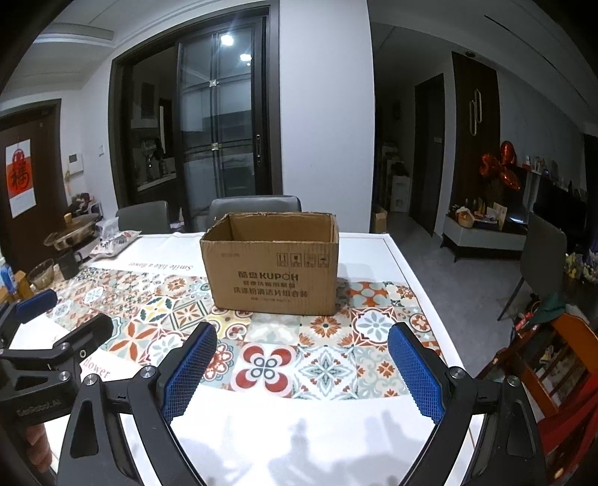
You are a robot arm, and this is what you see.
- Estimate the camera's range to the spot at pixel (461, 138).
- 1723 millimetres
- Please compute the straight-line distance between the spot at pixel (258, 398) and the spot at pixel (318, 77).
- 1547 millimetres
- Looking at this photo, would you say the spot at pixel (273, 381) is nearer to the camera than the spot at pixel (171, 302)? (Y/N)
- Y
- The spot at pixel (318, 77): more than 700 millimetres from the lens or not? (Y/N)
- Y
